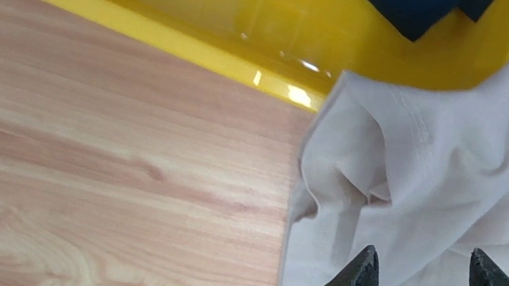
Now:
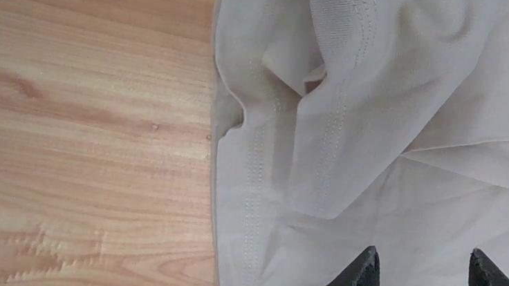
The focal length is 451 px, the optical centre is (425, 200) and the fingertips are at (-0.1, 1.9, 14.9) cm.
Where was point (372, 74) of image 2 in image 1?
[425, 191]
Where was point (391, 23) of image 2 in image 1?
[445, 162]
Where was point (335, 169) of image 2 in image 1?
[386, 258]
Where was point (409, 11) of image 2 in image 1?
[459, 152]
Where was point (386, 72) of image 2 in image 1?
[437, 190]
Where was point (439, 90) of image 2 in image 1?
[479, 208]
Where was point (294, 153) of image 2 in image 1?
[354, 242]
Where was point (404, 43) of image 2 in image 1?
[454, 171]
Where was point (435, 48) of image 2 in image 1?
[478, 180]
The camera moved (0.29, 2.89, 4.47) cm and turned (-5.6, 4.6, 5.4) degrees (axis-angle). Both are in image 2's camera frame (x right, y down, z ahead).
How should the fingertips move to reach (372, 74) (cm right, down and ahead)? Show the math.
Match in image 1: (425, 191)
Lens distortion: small
Without the rotation = (425, 191) rotated by (5.6, -4.6, -5.4) degrees = (386, 148)
Parallax in y = 148 − 74 = 74 px
Pixels from centre = 148 − 200 = -52 px
Depth = (focal length × move down − pixels from centre × move ahead) / parallax = (451 × 2.89 − (-52) × 4.47) / 74 = (1303.39 − (-232.44)) / 74 = 1535.83 / 74 = 20.8 cm
Right of the camera = (x − centre x) × depth / focal length = (372 − 425) × 20.8 / 451 = -2.4 cm
Down from the camera = (y − centre y) × depth / focal length = (74 − 200) × 20.8 / 451 = -5.8 cm
From the fingertips = (right, down, depth) − fingertips = (-2.4, -5.8, 20.8) − (-0.1, 1.9, 14.9) = (-2.3, -7.7, 5.9) cm
Would the fingertips close on that exact spot? no
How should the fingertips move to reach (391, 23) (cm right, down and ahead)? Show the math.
Match in image 1: (445, 162)
Lens distortion: small
Without the rotation = (445, 162) rotated by (5.6, -4.6, -5.4) degrees = (403, 117)
Parallax in y = 117 − 23 = 94 px
Pixels from centre = 117 − 200 = -83 px
Depth = (focal length × move down − pixels from centre × move ahead) / parallax = (451 × 2.89 − (-83) × 4.47) / 94 = (1303.39 − (-371.01)) / 94 = 1674.4 / 94 = 17.8 cm
Right of the camera = (x − centre x) × depth / focal length = (391 − 425) × 17.8 / 451 = -1.3 cm
Down from the camera = (y − centre y) × depth / focal length = (23 − 200) × 17.8 / 451 = -7.0 cm
From the fingertips = (right, down, depth) − fingertips = (-1.3, -7.0, 17.8) − (-0.1, 1.9, 14.9) = (-1.2, -8.9, 2.9) cm
Would the fingertips close on that exact spot? no
